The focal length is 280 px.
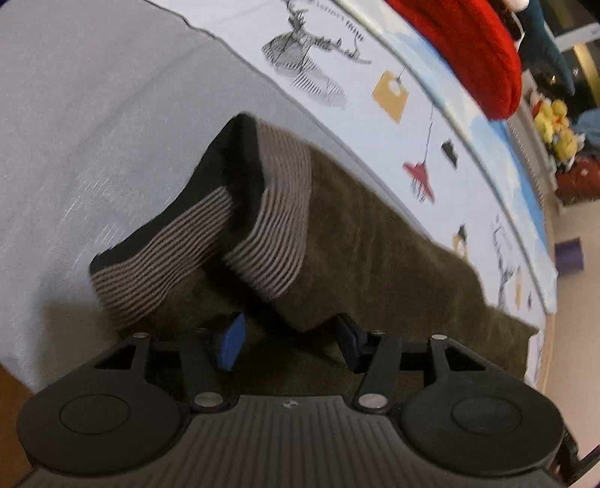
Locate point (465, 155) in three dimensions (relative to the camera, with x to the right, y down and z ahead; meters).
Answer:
(0.374, -0.203, 0.492)

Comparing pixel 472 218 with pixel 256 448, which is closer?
pixel 256 448

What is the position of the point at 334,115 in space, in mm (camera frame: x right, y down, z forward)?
(48, -153, 290)

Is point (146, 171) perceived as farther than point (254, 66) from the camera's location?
No

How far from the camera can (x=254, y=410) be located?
5.7 centimetres

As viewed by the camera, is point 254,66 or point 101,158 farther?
point 254,66

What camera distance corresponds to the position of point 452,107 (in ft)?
1.64

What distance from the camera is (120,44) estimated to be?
0.17 meters

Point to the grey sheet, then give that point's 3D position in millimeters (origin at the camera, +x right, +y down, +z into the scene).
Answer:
[94,113], at (-155, -108, 158)

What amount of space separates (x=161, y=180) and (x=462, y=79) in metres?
0.85

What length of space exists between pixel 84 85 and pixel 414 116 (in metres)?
0.46

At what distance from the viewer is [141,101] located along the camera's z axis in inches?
7.09

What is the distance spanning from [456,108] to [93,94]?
27.52 inches

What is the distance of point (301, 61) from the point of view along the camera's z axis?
0.922ft

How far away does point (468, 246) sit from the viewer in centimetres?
41.7

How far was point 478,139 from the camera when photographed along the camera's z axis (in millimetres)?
566

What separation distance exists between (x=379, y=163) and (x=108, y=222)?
29.1 centimetres

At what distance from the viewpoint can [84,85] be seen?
15.3 centimetres
